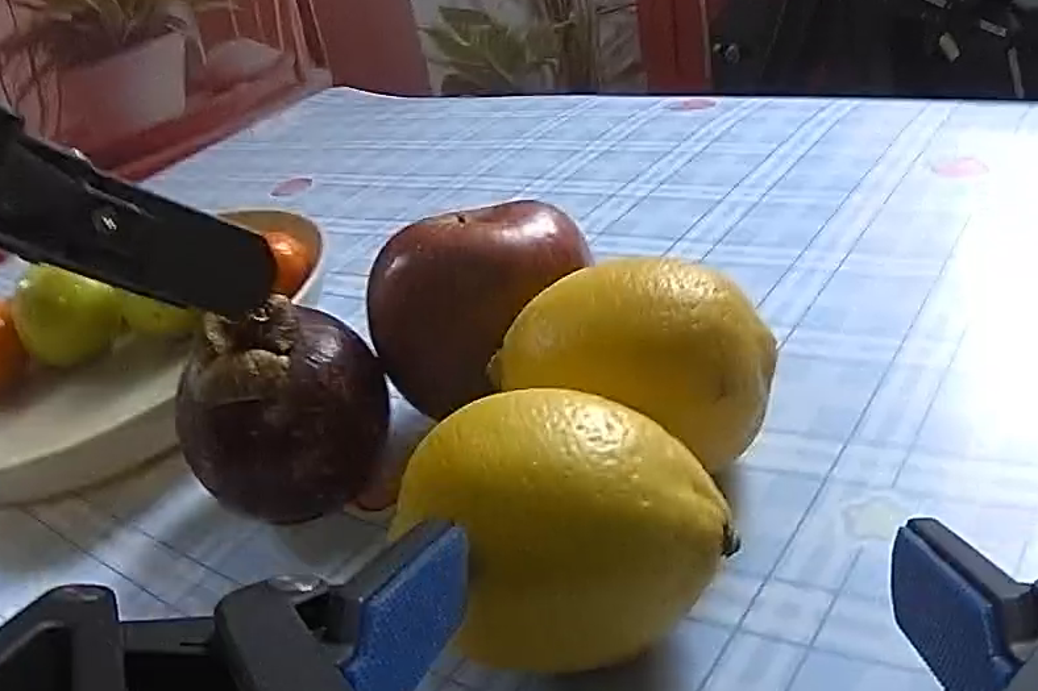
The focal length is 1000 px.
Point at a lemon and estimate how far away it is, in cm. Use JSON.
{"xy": [597, 527], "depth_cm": 14.0}
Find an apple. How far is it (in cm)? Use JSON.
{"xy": [70, 319], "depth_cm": 33.0}
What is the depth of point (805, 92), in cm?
125.5
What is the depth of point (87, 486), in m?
0.268
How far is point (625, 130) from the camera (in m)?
0.500
